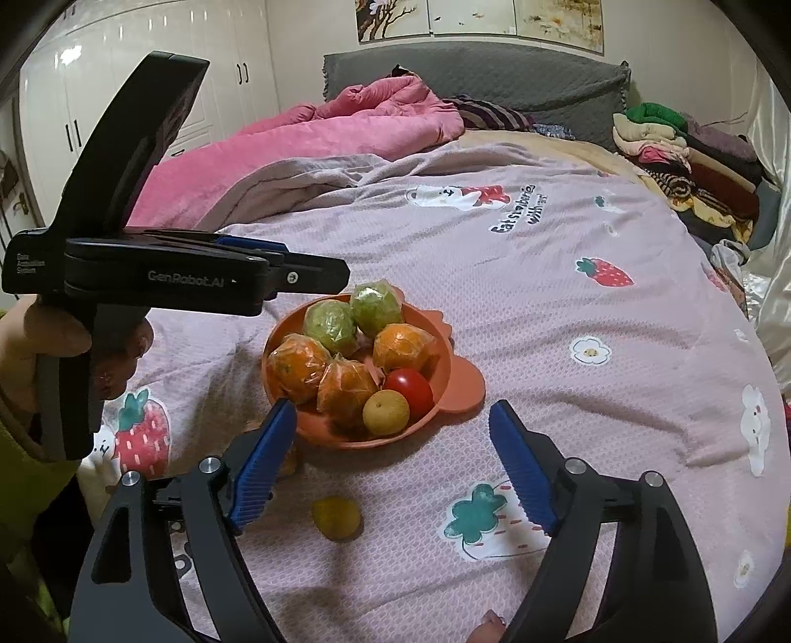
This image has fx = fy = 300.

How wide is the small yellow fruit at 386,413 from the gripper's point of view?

roughly 0.026 m

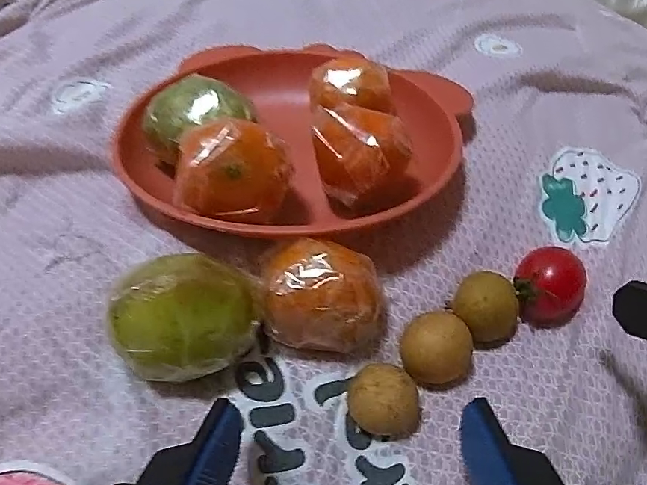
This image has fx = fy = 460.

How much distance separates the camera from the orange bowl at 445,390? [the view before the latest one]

roughly 0.181 m

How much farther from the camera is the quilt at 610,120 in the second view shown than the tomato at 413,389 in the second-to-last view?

0.078 m

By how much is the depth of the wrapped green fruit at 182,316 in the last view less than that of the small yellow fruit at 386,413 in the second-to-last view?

0.032 m

